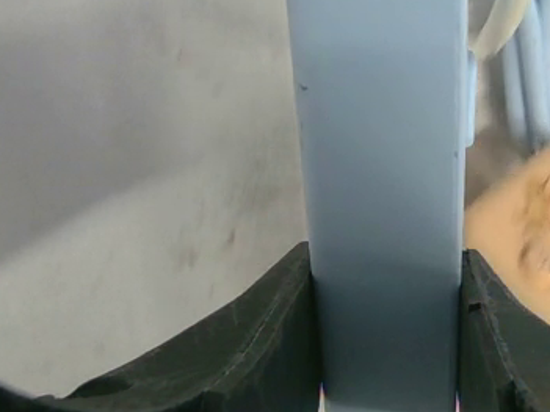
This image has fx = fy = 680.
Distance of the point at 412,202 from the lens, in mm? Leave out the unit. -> 107
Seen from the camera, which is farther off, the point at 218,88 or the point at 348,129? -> point at 218,88
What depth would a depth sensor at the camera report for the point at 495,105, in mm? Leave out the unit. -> 241
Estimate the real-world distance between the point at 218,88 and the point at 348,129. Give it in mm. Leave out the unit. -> 84
